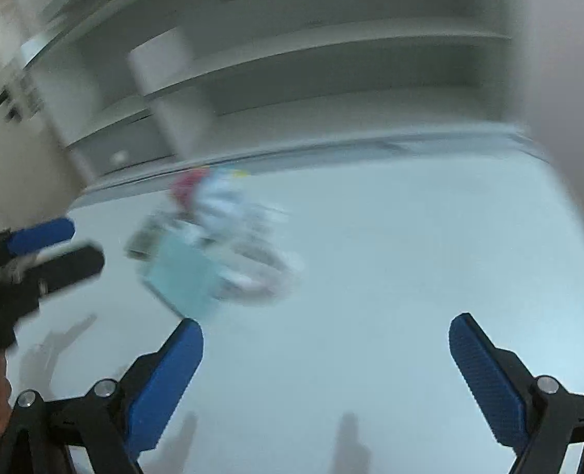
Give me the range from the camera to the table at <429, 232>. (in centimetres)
24.5 cm.
